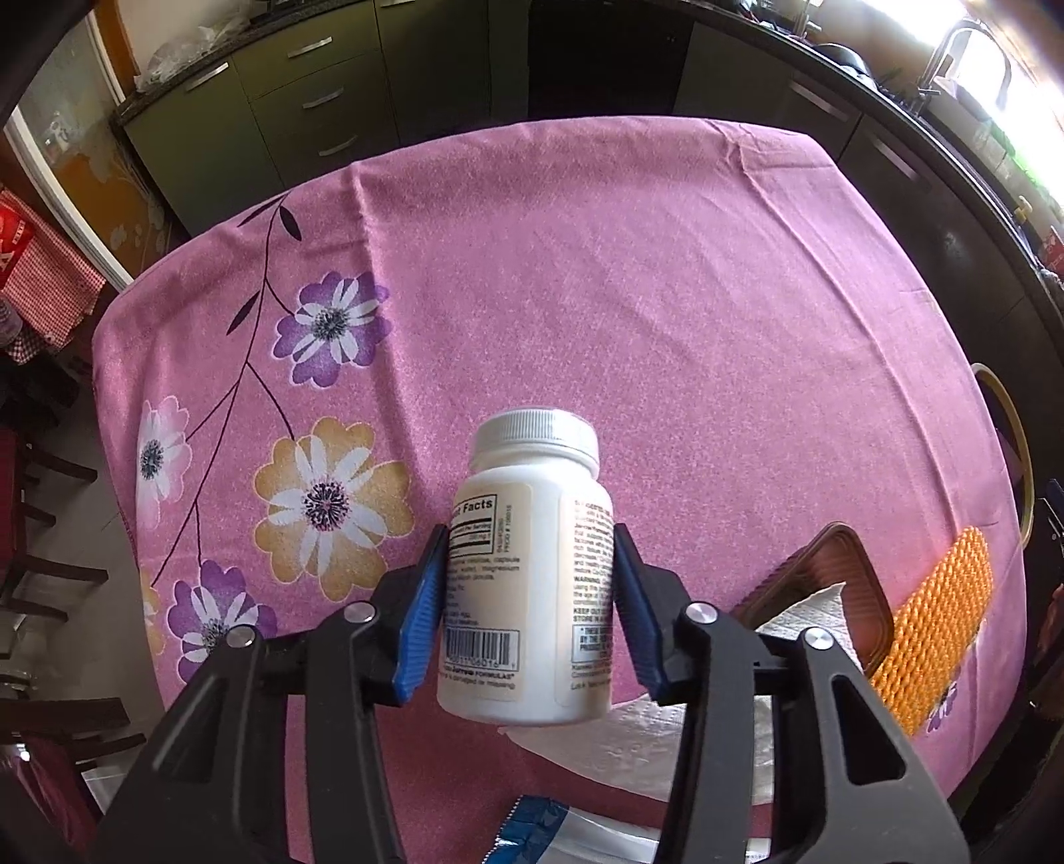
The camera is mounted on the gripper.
**Question:** can you tell me if the brown tray at x=836, y=556 is down or up from the white napkin at x=630, y=748 in the picture?
**Answer:** up

**Question:** Is the 2 cm finger gap wide enough to fit the white pill bottle at x=526, y=646?
**Answer:** no

**Question:** Relative to the brown tray at x=836, y=556, which way is the white pill bottle at x=526, y=646 in the photo: right or left?
**Answer:** left

**Question:** State whether the brown tray at x=836, y=556 lies to the right or left of the white napkin at x=630, y=748 as seen in the image.
**Answer:** right

